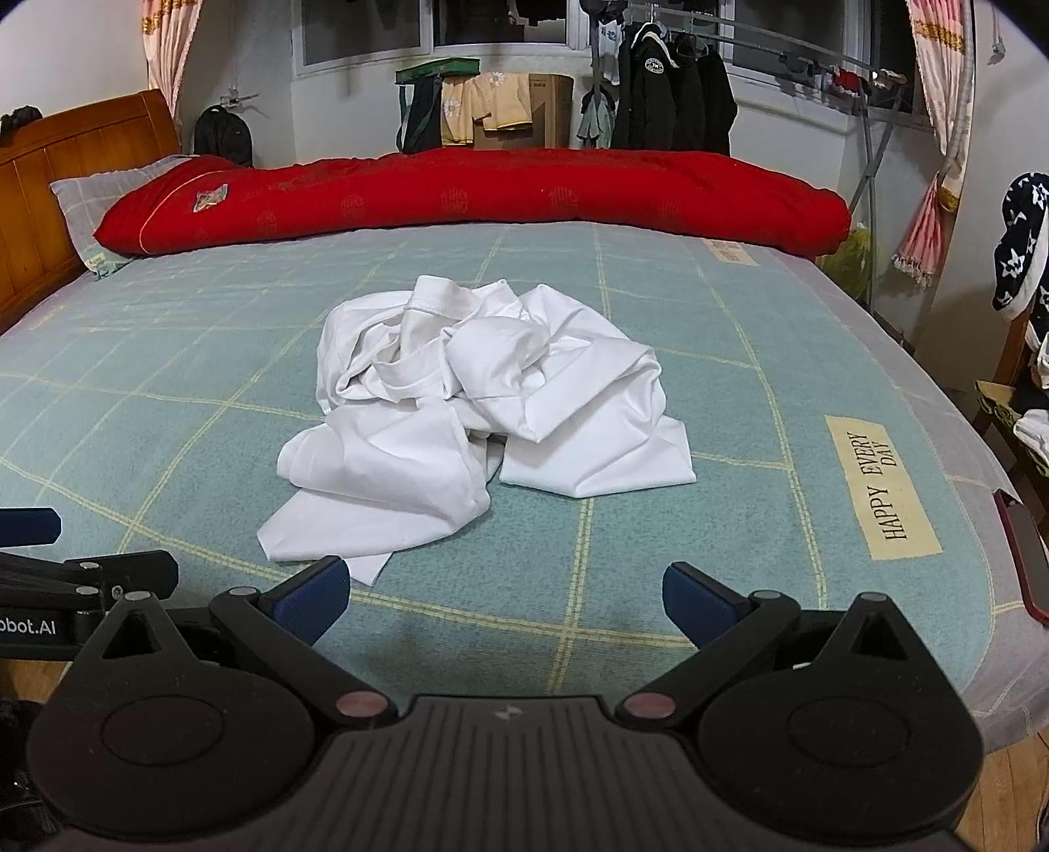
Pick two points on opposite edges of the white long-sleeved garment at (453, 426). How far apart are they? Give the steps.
True size: about 13.9 cm
Opposite edges: (411, 291), (481, 513)
Size in pixels = sqrt((481 - 411)^2 + (513 - 291)^2) = 233 px
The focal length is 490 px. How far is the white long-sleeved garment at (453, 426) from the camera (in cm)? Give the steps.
Depth = focal length * true size / size in pixels = 490 * 13.9 / 233 = 29.2 cm
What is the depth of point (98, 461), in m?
0.327
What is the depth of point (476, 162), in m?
0.859
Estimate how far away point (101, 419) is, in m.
0.376
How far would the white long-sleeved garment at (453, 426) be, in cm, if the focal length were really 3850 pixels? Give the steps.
Depth = focal length * true size / size in pixels = 3850 * 13.9 / 233 = 229.7 cm
